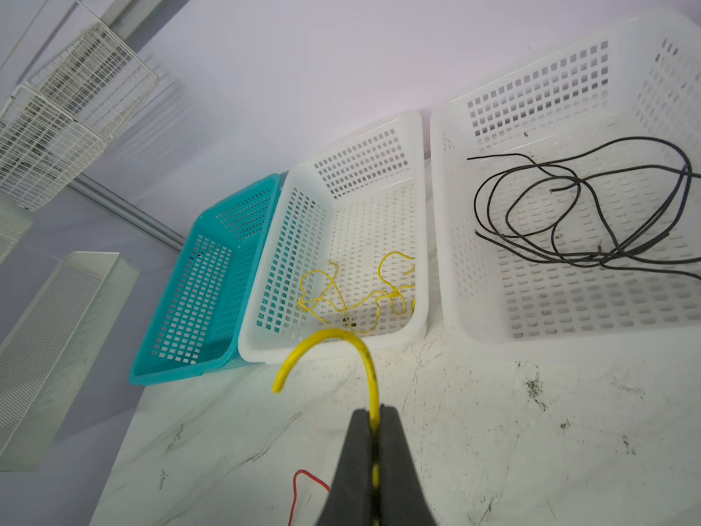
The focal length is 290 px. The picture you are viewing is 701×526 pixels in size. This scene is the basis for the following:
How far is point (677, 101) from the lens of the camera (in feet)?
0.881

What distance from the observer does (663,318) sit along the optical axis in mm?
248

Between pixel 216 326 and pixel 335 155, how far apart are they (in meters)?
0.402

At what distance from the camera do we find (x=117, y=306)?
59.1 cm

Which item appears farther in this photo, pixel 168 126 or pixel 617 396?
pixel 168 126

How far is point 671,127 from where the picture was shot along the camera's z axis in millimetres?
281

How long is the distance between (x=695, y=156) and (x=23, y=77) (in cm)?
91.9

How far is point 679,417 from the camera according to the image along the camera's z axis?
0.222 meters

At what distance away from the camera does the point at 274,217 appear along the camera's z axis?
1.653 feet

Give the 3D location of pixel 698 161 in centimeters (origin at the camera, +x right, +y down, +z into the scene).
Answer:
(33.1, -9.0, 25.3)

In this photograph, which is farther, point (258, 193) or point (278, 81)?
point (258, 193)

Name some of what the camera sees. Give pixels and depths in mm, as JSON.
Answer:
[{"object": "teal basket", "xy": [193, 292], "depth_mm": 636}]

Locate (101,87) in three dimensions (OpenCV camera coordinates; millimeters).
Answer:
(-396, -263, 497)

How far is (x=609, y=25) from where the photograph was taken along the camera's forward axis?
1.021 ft

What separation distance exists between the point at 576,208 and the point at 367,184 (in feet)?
1.085

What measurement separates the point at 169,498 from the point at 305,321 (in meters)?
0.329

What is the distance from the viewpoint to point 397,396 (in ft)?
1.182

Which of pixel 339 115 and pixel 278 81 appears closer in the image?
pixel 278 81
